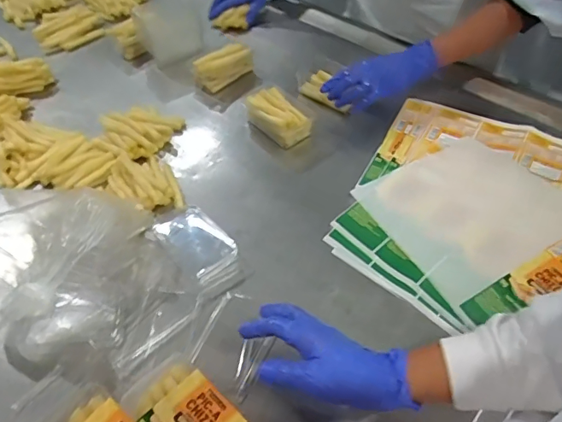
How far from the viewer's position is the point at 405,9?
2.761 ft

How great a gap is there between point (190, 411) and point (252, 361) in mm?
128

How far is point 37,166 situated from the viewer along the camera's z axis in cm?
73.7

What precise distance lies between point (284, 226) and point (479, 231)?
0.264 meters

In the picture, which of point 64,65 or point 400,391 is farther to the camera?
point 64,65

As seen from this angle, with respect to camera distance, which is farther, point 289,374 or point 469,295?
point 469,295

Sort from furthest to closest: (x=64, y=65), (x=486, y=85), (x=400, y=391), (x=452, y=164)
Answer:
1. (x=64, y=65)
2. (x=486, y=85)
3. (x=452, y=164)
4. (x=400, y=391)

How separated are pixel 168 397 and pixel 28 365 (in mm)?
214

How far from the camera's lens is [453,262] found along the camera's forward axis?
607mm

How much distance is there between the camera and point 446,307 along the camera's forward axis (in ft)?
1.918

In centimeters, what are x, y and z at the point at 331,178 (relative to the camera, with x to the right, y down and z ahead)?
(7.9, -5.0, 74.3)

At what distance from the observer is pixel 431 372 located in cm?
40.1

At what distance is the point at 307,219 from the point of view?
0.683 meters

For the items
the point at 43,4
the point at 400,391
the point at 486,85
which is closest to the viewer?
the point at 400,391

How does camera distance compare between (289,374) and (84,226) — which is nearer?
(289,374)

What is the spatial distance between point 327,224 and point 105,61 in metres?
0.601

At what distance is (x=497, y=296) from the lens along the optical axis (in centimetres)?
58.5

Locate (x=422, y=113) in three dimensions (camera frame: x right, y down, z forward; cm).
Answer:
(24.4, -16.9, 82.6)

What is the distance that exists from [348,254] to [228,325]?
0.606 ft

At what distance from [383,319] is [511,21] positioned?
518 millimetres

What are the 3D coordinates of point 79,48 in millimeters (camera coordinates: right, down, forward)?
(-415, -336, 988)

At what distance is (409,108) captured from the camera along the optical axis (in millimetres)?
835

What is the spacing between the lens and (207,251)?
63.4 centimetres
